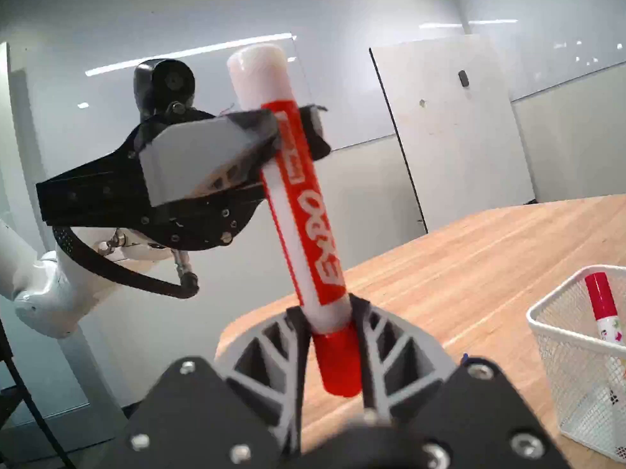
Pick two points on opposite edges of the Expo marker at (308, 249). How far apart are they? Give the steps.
True size ≈ 12.4 cm
Opposite edges: (252, 48), (350, 397)
Size in pixels = sqrt((350 - 252)^2 + (397 - 48)^2) = 362 px
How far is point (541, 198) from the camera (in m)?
2.599
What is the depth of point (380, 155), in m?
2.303
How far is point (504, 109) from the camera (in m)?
2.422
